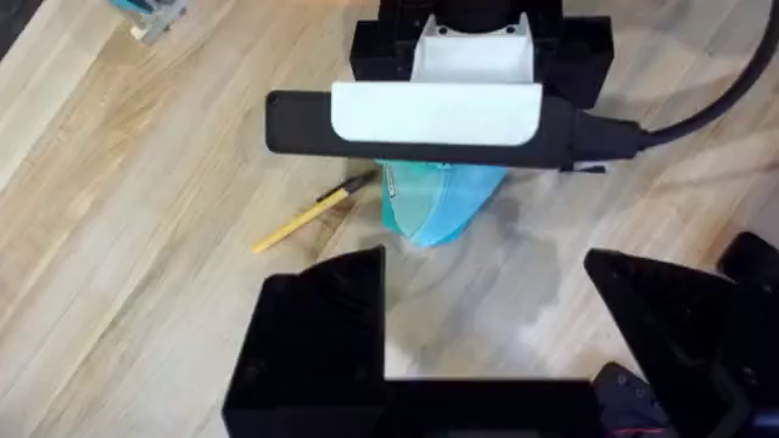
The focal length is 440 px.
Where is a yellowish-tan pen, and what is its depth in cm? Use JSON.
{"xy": [356, 183], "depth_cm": 44.0}
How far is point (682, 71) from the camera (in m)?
0.432
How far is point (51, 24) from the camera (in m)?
0.479
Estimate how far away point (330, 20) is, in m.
0.458
